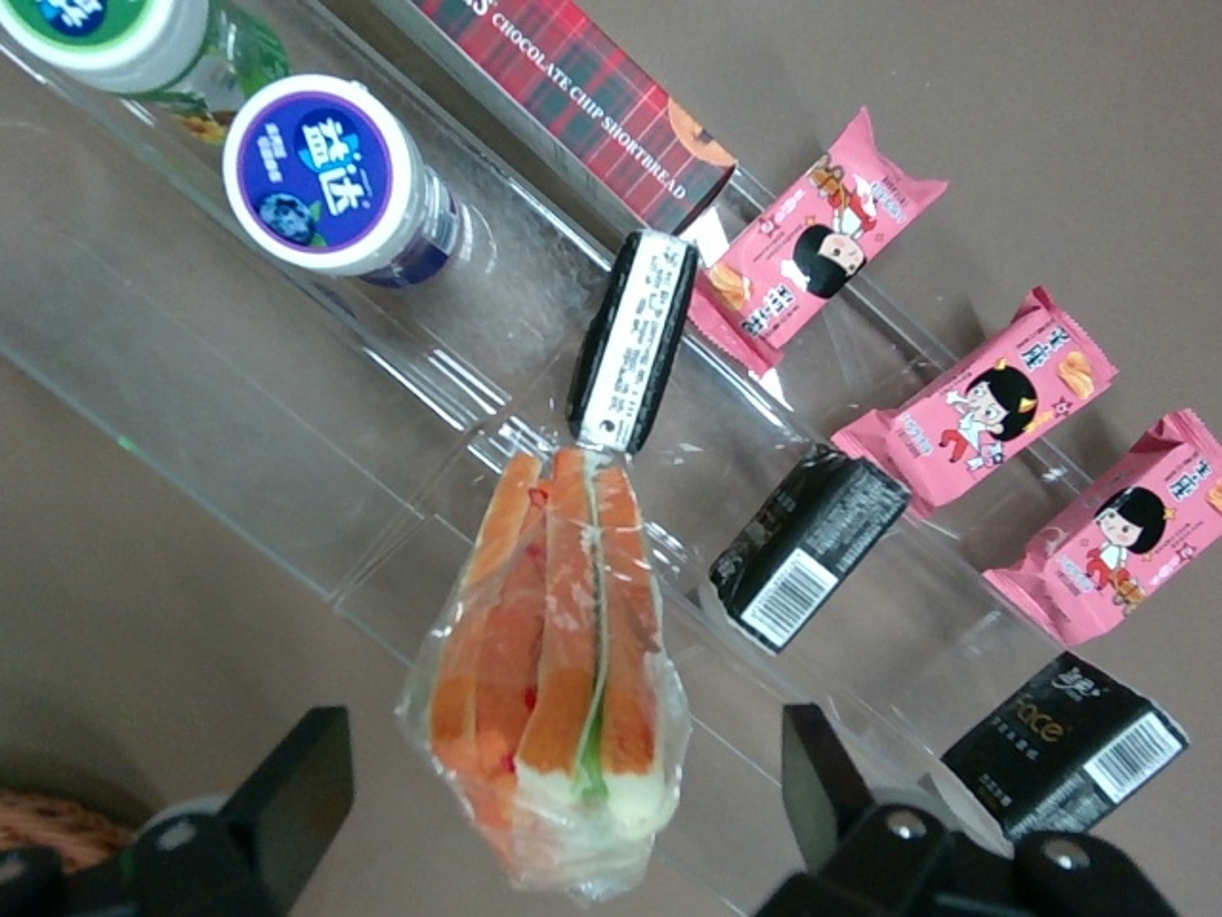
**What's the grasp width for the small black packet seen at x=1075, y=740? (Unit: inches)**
2.7 inches

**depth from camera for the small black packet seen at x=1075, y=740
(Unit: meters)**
0.272 meters

